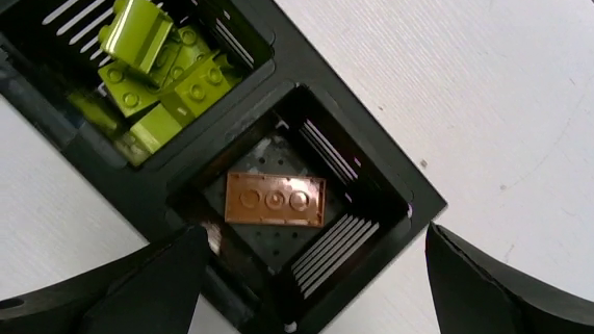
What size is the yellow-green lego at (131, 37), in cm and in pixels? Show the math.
Physical span ≈ 3.2 cm
Endpoints: (120, 60), (150, 2)
Span in the image = √((150 − 120)² + (60 − 2)²) = 65 px
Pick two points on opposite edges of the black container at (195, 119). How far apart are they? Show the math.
Physical span ≈ 10.5 cm
Endpoints: (112, 203), (292, 23)
Span in the image = √((292 − 112)² + (203 − 23)²) = 255 px
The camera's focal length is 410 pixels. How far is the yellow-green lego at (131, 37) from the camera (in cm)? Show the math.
Distance = focal length × physical span ÷ span in the image = 410 × 3.2 ÷ 65 = 20.2 cm
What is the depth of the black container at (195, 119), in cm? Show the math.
Distance = focal length × physical span ÷ span in the image = 410 × 10.5 ÷ 255 = 16.9 cm
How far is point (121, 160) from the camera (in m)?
0.160
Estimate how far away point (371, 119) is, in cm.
18.1
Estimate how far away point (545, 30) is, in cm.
34.7
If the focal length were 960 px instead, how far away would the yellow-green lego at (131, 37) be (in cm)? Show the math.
Distance = focal length × physical span ÷ span in the image = 960 × 3.2 ÷ 65 = 47.3 cm
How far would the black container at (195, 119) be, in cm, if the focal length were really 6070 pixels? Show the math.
Distance = focal length × physical span ÷ span in the image = 6070 × 10.5 ÷ 255 = 249.9 cm
